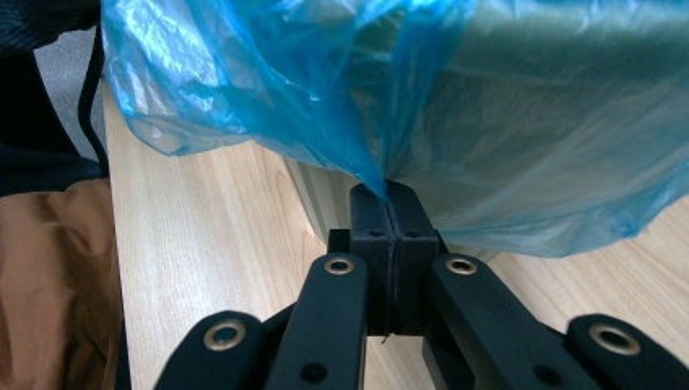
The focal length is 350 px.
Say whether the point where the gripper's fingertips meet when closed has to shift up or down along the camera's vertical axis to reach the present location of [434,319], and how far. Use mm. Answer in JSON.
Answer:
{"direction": "down", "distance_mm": 18}

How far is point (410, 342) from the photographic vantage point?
21.4 cm

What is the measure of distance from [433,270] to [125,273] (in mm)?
239

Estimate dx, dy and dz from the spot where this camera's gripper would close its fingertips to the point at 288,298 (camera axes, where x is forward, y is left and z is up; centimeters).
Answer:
(11.7, 4.4, -5.8)

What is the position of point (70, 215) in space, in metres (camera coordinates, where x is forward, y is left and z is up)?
(0.331, 0.257, -0.018)

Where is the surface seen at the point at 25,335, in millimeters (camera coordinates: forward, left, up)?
(230, 208, -92)

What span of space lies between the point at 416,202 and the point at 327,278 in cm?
3.6

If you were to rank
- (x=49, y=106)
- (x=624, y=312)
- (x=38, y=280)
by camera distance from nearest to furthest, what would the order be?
1. (x=624, y=312)
2. (x=38, y=280)
3. (x=49, y=106)

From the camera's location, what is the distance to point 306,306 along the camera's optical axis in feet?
0.202

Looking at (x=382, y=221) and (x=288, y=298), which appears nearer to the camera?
(x=382, y=221)

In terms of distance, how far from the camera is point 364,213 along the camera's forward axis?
89 millimetres

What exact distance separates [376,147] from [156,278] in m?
0.210

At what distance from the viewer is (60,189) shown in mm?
397

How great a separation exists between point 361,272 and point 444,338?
2.2 centimetres

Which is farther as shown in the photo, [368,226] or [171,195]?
[171,195]

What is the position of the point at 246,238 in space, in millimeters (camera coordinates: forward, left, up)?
(253, 69, -30)

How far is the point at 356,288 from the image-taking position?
66mm

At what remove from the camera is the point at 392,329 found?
8.4 centimetres

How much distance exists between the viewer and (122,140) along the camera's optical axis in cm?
30.5

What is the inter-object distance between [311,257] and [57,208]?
0.889ft

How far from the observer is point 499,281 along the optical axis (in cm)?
6.8

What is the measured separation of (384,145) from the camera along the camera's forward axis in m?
0.091

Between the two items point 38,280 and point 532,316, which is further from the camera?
point 38,280

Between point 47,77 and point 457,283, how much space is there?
170.5 centimetres

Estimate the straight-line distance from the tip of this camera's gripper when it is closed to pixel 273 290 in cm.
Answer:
14.3

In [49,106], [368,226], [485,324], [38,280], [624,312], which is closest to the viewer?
[485,324]

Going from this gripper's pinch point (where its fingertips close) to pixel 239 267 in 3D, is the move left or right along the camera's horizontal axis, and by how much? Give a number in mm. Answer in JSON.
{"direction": "left", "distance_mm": 80}
